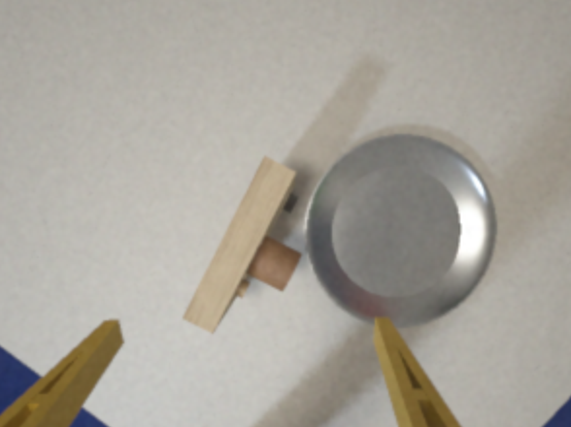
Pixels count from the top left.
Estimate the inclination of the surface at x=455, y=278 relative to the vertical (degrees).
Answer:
68°
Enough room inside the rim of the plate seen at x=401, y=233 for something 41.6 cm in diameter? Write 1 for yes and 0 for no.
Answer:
0
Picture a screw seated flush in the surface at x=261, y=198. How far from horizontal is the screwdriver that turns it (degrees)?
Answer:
90°
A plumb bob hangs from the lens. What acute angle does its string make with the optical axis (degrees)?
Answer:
1°
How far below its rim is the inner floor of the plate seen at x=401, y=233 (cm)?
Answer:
2.0 cm
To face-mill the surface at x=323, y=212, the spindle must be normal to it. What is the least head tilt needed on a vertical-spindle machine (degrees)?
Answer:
24°
